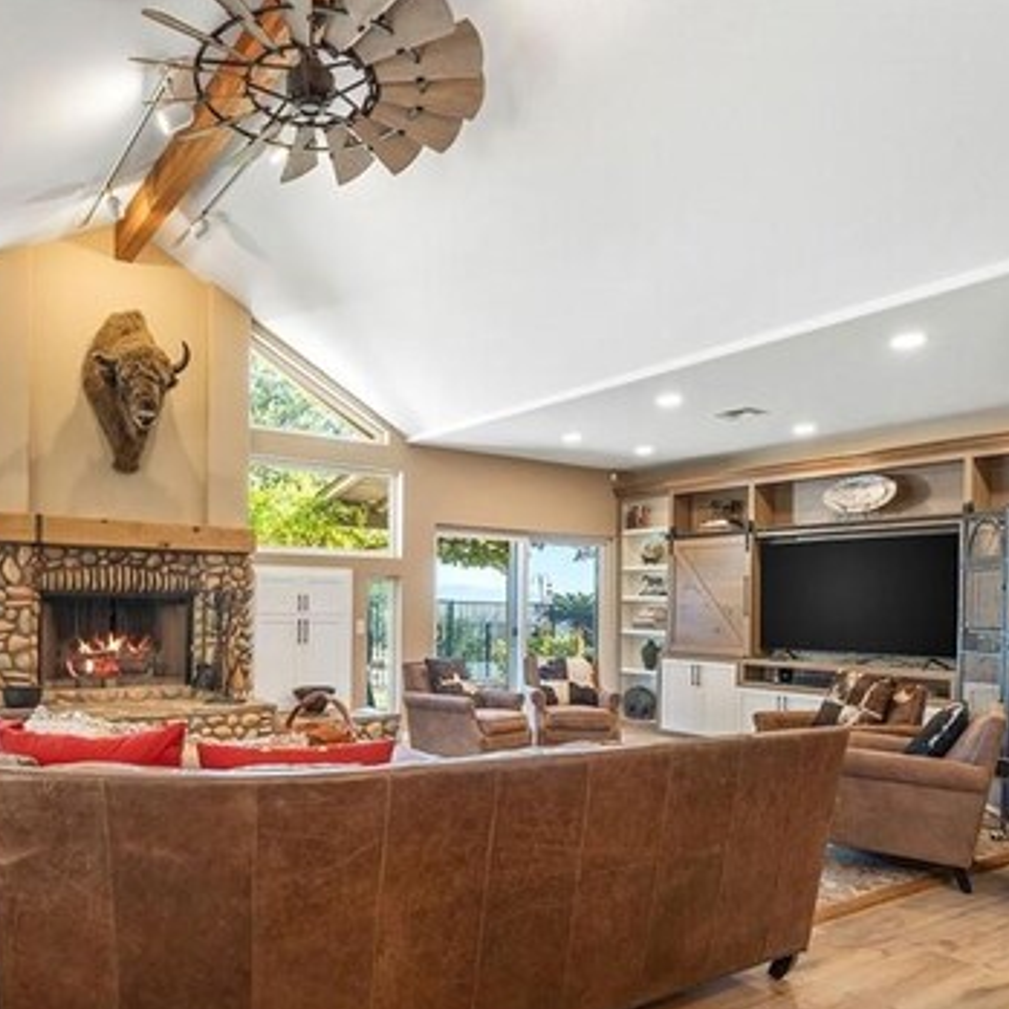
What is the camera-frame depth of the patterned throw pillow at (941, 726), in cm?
424.8
